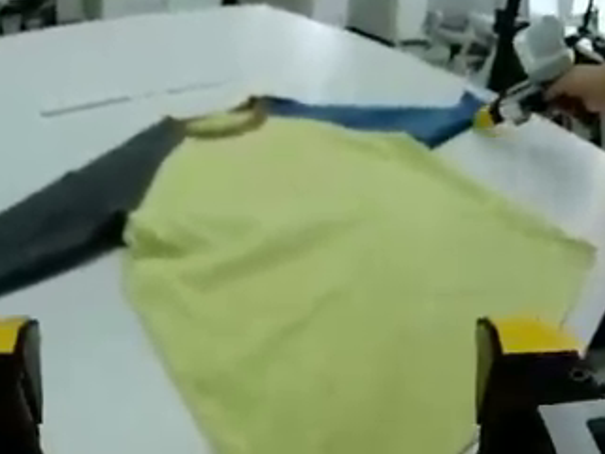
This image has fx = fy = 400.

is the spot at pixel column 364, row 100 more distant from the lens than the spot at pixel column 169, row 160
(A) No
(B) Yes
B
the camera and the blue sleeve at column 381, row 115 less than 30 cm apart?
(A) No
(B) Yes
A
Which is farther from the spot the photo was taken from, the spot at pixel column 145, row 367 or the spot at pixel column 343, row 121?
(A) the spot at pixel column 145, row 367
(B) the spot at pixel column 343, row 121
B
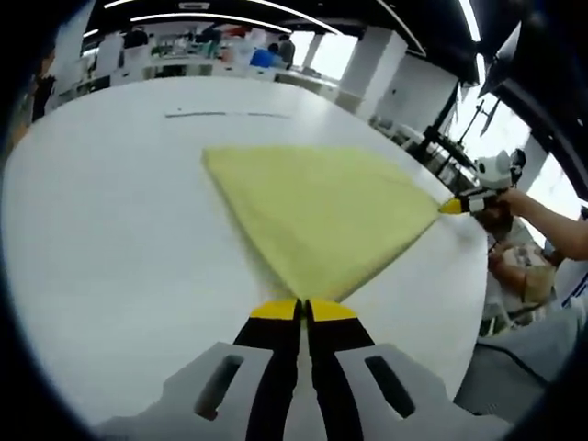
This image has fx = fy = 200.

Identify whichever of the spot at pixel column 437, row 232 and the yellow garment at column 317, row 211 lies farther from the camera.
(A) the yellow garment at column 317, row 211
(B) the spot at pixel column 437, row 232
B
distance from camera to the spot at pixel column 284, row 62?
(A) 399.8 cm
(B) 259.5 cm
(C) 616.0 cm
B
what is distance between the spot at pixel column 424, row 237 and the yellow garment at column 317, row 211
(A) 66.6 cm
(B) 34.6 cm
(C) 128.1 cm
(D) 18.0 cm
D
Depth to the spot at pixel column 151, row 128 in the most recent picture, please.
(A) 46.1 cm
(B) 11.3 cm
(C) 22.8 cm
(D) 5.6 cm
C
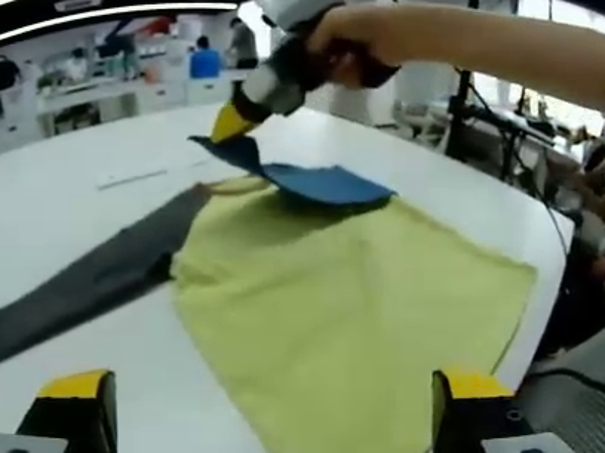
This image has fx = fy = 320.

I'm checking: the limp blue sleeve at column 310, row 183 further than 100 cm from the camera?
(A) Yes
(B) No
B
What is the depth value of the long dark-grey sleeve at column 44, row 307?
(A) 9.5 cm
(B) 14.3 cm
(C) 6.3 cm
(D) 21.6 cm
D
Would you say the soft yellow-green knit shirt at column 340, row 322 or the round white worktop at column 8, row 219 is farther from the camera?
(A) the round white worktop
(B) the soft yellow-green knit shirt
A
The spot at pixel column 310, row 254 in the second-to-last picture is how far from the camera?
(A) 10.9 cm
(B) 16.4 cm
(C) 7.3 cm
B
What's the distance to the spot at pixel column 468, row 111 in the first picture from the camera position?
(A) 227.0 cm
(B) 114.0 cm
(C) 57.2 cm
C
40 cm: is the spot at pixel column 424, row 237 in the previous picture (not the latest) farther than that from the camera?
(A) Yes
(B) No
B
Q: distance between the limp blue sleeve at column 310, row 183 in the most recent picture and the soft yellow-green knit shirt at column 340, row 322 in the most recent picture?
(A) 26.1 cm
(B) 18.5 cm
A
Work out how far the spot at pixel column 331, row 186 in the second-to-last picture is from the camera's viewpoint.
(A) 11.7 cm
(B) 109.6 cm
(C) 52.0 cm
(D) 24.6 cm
D
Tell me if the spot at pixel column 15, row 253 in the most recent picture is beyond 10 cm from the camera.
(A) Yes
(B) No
A
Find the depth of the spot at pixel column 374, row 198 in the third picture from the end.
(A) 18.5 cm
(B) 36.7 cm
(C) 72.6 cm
B
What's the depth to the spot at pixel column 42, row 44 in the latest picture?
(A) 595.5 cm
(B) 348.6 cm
B
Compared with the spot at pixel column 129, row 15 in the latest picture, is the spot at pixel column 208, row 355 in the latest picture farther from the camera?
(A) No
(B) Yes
A
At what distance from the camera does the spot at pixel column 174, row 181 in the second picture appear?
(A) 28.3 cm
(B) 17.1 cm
B
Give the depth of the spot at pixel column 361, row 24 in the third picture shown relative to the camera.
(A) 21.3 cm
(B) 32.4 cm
A
